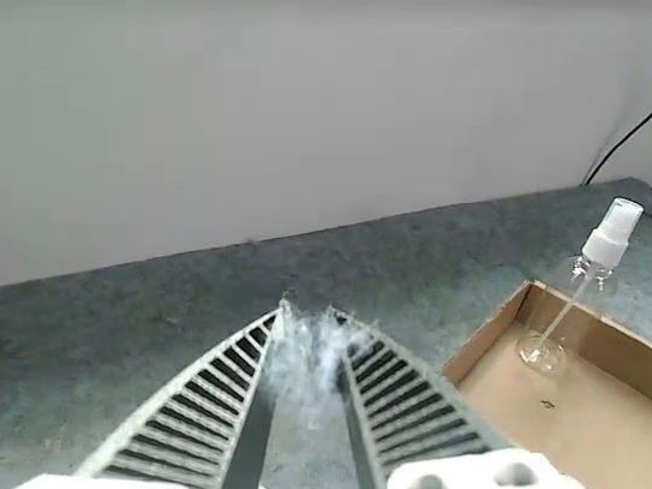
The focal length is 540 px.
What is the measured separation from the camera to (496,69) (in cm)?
49.4

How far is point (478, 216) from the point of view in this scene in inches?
22.93

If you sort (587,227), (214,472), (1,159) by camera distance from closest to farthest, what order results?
(214,472), (1,159), (587,227)

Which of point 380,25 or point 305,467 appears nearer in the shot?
point 305,467

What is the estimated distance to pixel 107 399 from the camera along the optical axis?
0.356m

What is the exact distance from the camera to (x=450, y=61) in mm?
469

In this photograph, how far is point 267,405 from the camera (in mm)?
109

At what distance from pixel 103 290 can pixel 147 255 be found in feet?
0.148

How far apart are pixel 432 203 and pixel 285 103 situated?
21.2cm

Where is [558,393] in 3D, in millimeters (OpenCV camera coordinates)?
(173, 110, 408)

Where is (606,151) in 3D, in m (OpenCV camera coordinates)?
(0.328, -0.108, 0.639)

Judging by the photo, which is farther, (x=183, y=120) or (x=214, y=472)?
(x=183, y=120)

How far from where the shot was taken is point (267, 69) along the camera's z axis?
403 mm

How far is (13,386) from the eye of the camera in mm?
353

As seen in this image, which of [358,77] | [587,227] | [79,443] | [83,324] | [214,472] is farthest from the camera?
[587,227]

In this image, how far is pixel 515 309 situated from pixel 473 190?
0.178 meters

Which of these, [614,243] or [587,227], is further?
[587,227]

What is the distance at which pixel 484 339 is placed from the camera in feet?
1.342

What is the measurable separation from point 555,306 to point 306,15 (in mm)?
276

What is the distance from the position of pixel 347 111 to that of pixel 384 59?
5.0cm

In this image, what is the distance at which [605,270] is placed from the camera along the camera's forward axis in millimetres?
359

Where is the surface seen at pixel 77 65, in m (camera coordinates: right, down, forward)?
(-0.159, -0.115, 0.346)

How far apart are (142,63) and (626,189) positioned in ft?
1.930
